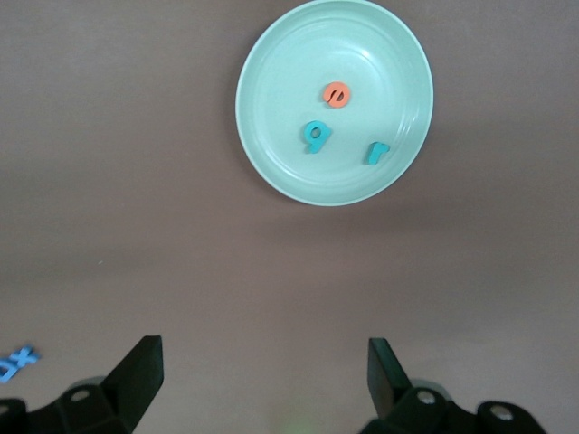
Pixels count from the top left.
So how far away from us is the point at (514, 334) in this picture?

Approximately 50.4 centimetres

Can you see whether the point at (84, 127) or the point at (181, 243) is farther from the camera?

The point at (181, 243)

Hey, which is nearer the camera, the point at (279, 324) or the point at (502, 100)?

The point at (502, 100)

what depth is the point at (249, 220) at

Approximately 40.6 centimetres

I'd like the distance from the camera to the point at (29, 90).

Approximately 33.8 centimetres

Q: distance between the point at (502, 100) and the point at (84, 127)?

Approximately 44.5 centimetres

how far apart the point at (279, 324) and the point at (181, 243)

Approximately 16.6 centimetres

